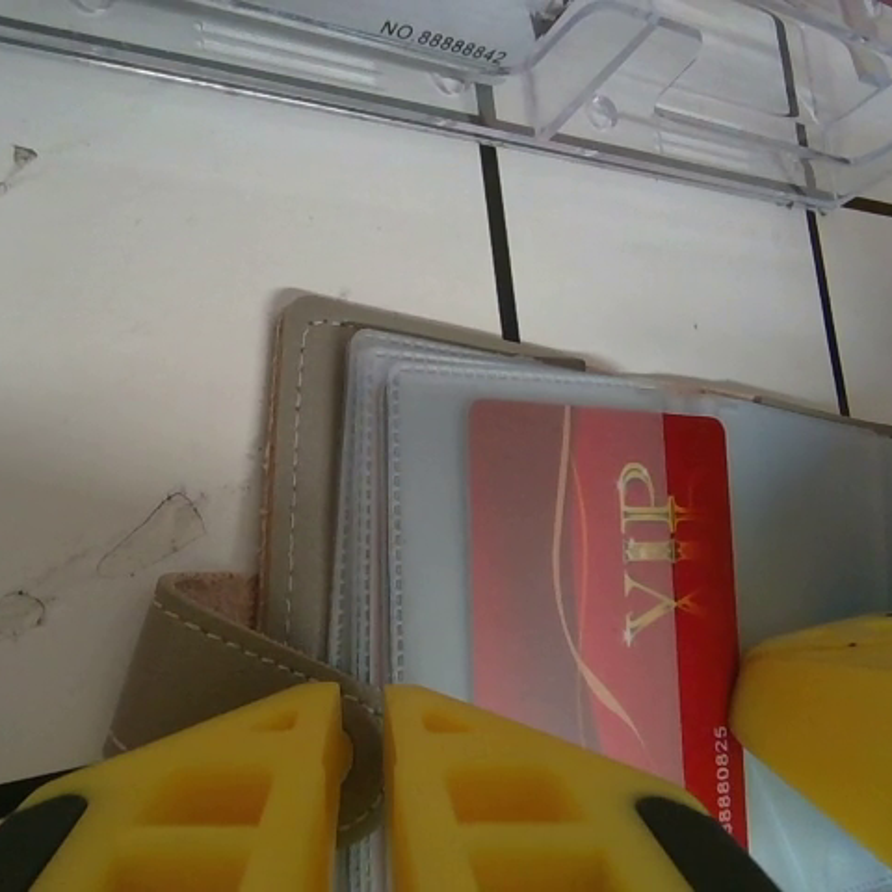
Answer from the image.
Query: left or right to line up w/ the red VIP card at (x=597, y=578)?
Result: Right
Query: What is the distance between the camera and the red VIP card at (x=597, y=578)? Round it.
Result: 11 cm
